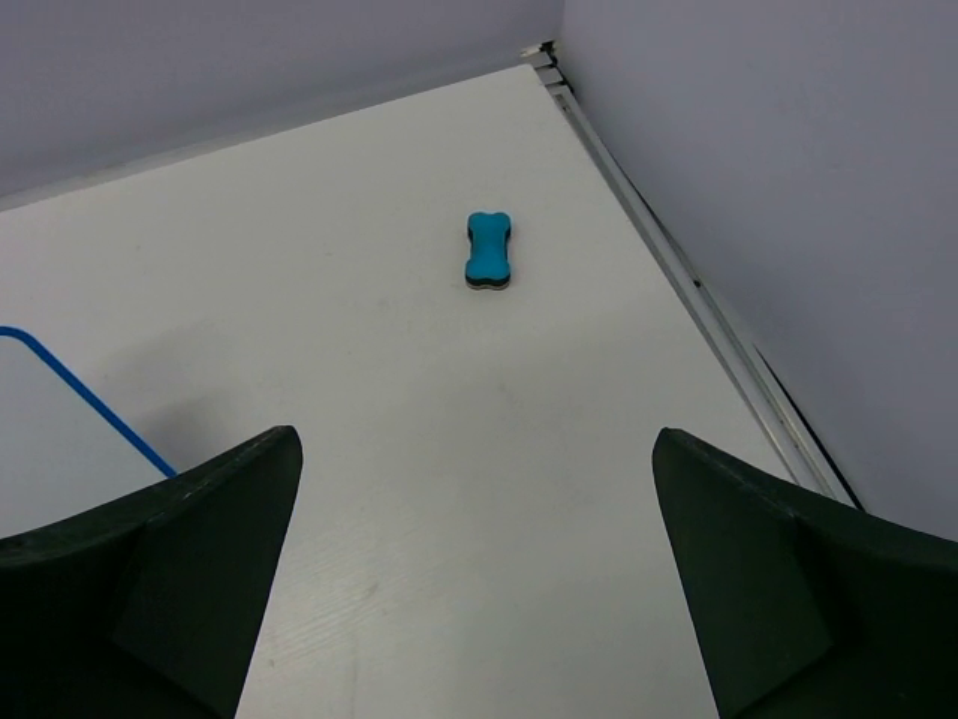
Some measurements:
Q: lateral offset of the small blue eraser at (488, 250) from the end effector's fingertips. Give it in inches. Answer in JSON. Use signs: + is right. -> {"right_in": 0.6}
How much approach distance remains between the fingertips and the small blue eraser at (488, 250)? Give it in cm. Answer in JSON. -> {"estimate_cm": 32.3}
